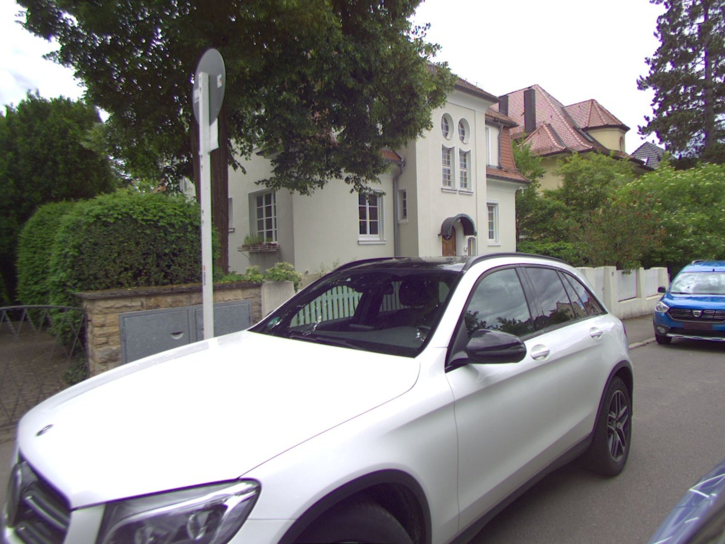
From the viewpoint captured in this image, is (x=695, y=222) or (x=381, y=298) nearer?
(x=381, y=298)

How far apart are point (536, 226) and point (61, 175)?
828 inches

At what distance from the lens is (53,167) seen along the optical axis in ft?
39.9

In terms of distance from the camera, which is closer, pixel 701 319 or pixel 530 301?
pixel 530 301

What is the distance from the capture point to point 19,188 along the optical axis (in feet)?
40.0

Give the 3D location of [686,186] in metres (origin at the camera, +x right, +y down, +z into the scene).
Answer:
(13.29, -3.40, 19.04)

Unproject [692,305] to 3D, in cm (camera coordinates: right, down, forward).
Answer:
(655, 64, 924)

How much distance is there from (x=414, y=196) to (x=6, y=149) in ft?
40.4

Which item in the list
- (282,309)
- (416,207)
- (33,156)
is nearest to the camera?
(282,309)

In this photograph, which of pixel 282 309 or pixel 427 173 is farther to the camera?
pixel 427 173

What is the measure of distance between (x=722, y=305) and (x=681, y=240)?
36.7 feet

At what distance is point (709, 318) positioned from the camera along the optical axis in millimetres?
9115

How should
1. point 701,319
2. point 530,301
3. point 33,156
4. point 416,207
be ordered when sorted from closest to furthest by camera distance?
point 530,301 → point 701,319 → point 33,156 → point 416,207

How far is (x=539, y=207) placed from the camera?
23.6m

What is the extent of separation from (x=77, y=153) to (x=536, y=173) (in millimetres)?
21049

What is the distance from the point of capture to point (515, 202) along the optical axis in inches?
855

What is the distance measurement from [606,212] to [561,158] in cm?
1126

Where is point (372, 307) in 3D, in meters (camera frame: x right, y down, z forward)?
(0.08, 0.29, 3.82)

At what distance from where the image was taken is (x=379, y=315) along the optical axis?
3919 mm

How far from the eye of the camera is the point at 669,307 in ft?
32.2

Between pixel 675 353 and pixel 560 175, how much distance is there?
20683mm

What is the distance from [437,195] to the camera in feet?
53.2

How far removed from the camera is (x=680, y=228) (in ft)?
66.6
